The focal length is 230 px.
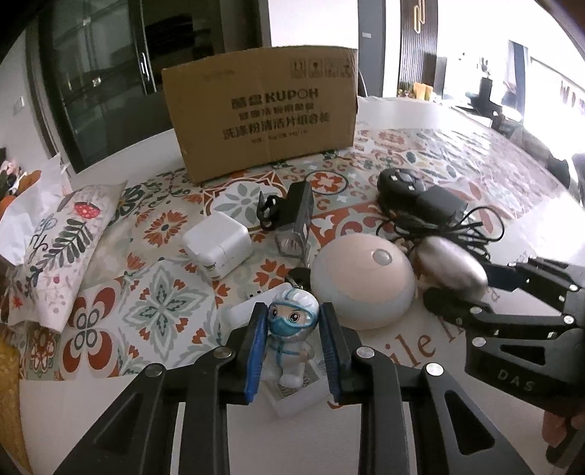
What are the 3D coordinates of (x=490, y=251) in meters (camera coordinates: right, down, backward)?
(0.205, 0.011, -0.176)

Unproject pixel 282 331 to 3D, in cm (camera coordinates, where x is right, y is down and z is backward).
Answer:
(-0.5, 4.3, -10.1)

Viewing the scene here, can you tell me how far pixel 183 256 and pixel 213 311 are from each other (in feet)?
0.219

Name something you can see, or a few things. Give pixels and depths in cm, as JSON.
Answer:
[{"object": "masked figurine", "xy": [291, 334], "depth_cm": 10.0}]

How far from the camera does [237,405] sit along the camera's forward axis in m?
0.109

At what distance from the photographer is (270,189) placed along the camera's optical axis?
0.254m

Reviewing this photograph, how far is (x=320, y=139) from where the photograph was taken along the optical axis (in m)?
0.292

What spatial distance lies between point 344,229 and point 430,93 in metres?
2.834

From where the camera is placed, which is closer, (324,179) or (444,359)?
(444,359)

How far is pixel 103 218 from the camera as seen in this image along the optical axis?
21.6cm

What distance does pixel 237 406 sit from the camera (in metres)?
0.108

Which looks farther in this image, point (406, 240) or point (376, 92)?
point (376, 92)

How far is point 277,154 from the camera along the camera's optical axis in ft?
0.934

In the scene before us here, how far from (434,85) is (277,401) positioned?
3.557 metres

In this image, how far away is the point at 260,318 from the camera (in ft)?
0.324

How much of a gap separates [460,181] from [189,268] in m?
0.360

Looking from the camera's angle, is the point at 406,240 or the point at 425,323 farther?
the point at 406,240

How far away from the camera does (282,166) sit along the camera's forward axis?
0.954 feet
